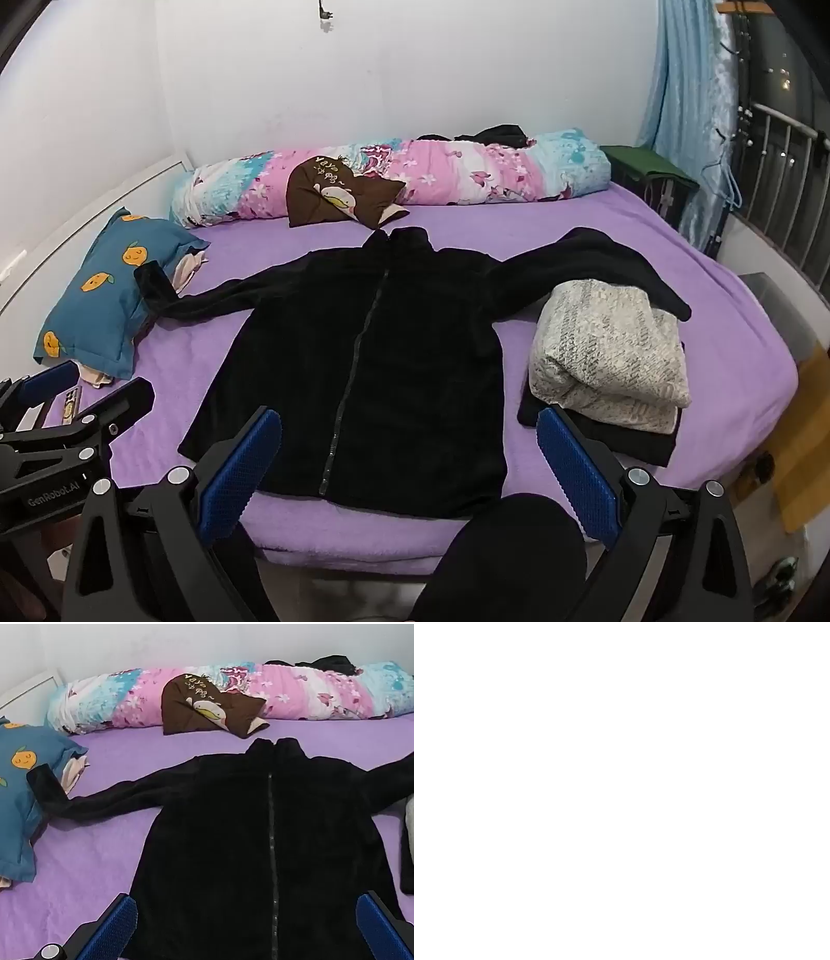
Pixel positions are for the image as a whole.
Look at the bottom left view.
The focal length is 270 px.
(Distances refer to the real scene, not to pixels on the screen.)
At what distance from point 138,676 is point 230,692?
48.0 centimetres

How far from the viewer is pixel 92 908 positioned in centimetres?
47.0

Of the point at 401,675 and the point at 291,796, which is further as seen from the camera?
the point at 401,675

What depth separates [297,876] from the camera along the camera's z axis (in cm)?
45.7

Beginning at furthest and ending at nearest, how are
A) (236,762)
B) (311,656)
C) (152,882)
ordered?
1. (311,656)
2. (236,762)
3. (152,882)

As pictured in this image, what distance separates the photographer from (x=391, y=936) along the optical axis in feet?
0.209

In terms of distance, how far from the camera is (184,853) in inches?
21.00

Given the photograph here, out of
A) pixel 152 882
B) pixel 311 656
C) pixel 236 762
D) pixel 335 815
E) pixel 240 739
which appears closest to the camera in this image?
pixel 152 882

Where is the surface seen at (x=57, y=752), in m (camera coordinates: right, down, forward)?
(-0.538, -0.156, 0.845)

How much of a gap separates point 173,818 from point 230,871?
184 millimetres

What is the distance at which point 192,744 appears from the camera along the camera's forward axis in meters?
0.984

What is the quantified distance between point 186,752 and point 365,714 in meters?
0.833

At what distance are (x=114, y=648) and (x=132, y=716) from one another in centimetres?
58.7

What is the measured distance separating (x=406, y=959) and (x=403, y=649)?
189.2cm

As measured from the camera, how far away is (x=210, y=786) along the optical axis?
2.272 feet

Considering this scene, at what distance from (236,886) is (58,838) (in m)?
0.512

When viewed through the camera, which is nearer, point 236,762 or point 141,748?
point 236,762

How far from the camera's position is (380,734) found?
949 mm

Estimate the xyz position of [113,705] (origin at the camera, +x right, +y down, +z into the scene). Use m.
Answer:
(-0.439, -0.407, 1.144)

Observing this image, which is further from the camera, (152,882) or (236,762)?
(236,762)

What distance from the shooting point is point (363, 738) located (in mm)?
929

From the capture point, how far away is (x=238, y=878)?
0.475 m

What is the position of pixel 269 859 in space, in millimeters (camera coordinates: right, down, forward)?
(118, 130, 494)
